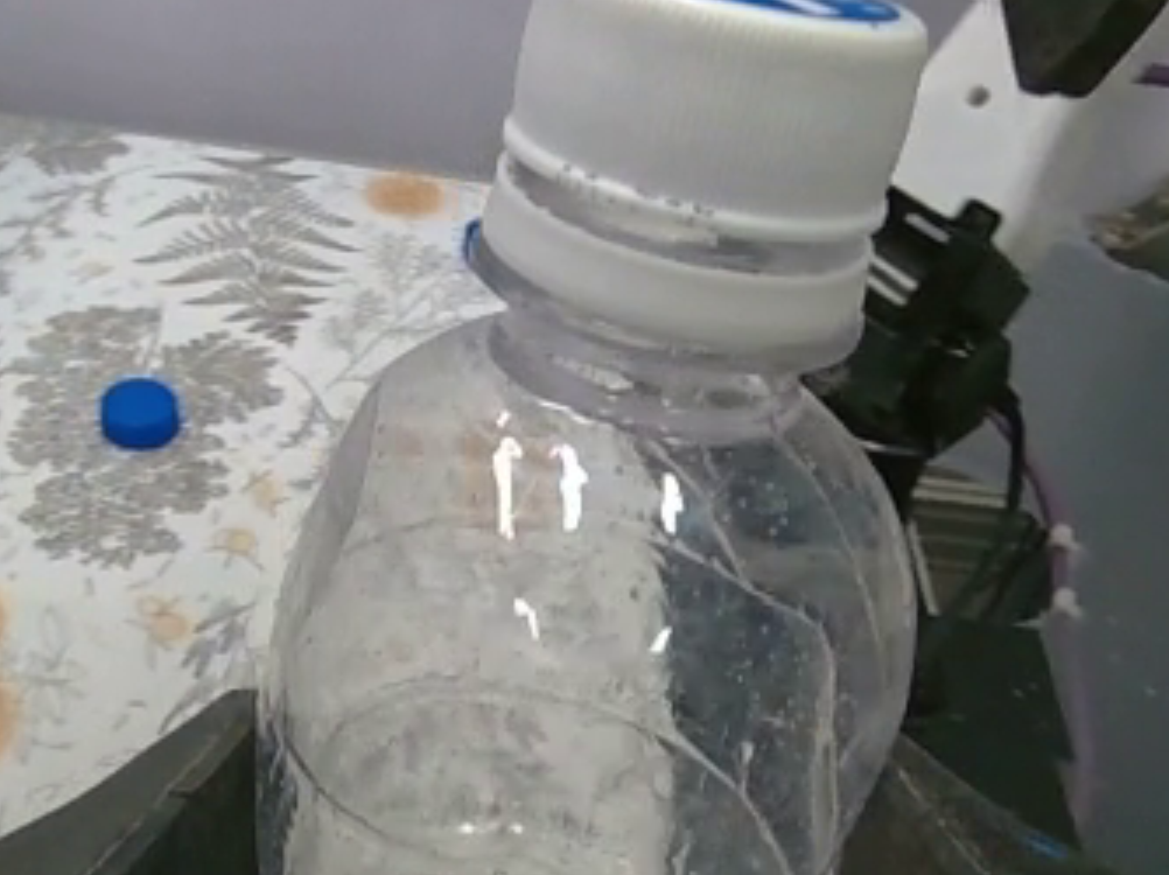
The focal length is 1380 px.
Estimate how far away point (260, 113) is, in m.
0.73
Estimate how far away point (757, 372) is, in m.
0.10
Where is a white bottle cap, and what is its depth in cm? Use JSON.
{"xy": [712, 103], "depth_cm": 9.1}
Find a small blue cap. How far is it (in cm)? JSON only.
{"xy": [138, 407], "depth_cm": 52.4}
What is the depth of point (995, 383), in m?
0.46
